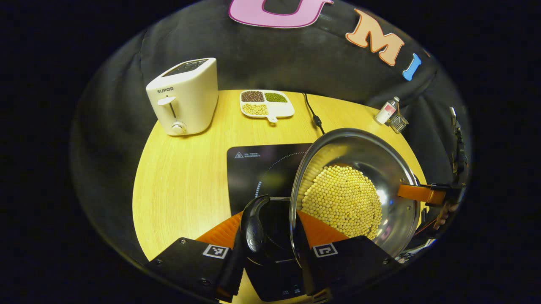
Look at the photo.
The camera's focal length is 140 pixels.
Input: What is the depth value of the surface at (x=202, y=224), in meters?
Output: Somewhere near 0.174 meters.
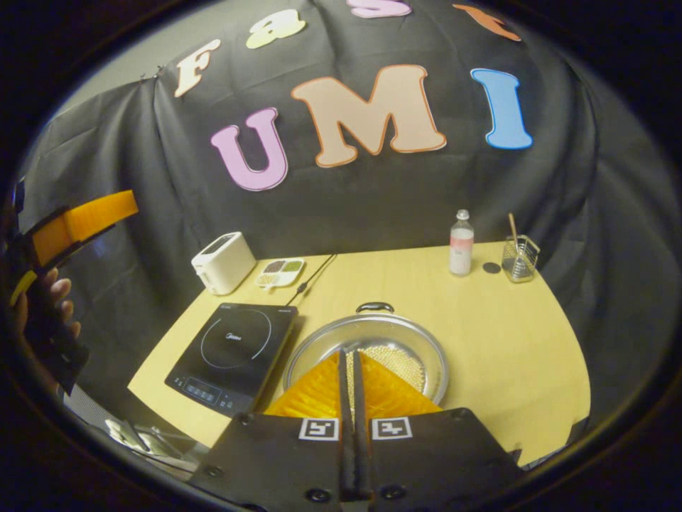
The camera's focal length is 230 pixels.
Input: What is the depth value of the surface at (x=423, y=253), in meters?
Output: Somewhere near 0.712 meters.
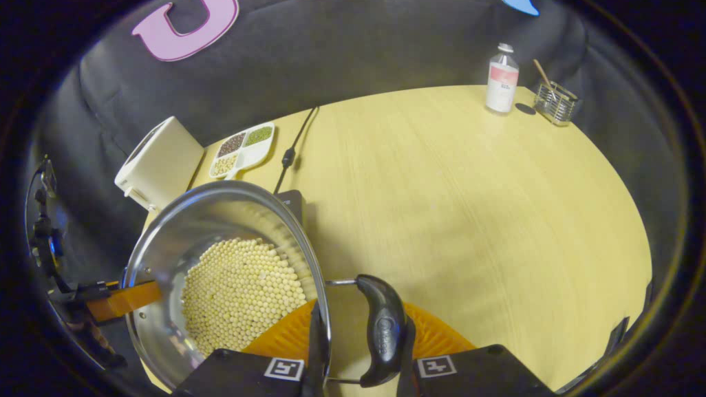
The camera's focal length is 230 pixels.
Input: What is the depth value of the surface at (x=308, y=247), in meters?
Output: Somewhere near 0.131 meters.
